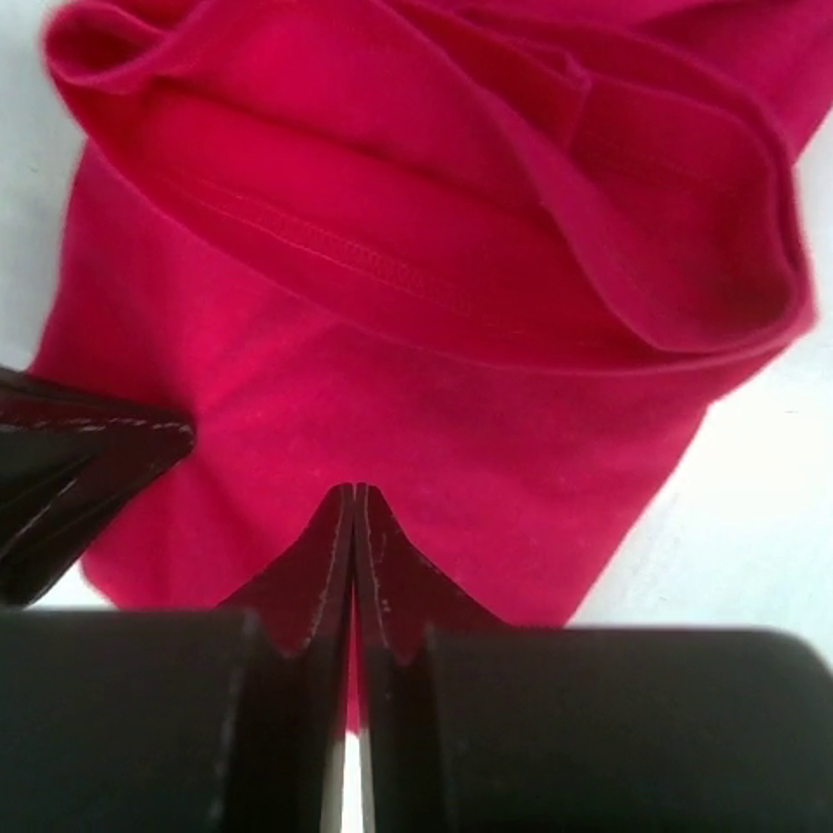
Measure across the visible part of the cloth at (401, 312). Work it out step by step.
True size ≈ 25.6 cm
Edges: (51, 312), (814, 312)
Size in the image = 814 − 51 = 763 px
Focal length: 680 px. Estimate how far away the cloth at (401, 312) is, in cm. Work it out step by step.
Depth = focal length × true size / size in the image = 680 × 25.6 / 763 = 22.8 cm
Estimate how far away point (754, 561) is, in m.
0.23
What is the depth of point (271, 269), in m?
0.23
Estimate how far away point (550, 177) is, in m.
0.21
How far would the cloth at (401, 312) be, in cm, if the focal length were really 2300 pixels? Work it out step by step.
Depth = focal length × true size / size in the image = 2300 × 25.6 / 763 = 77.2 cm
